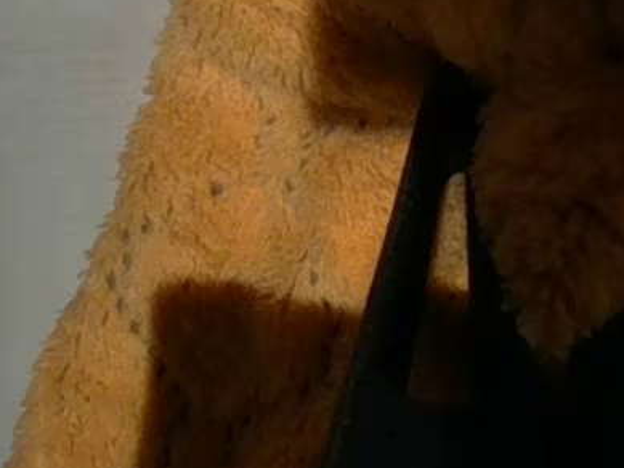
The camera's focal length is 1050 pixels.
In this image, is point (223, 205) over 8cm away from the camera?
Yes.

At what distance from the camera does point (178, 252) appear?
12.9cm.

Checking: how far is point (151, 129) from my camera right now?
13.0cm.

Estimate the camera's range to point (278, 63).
12.4cm.

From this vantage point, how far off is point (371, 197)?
12.4cm.

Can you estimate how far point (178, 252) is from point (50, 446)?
3.0cm.

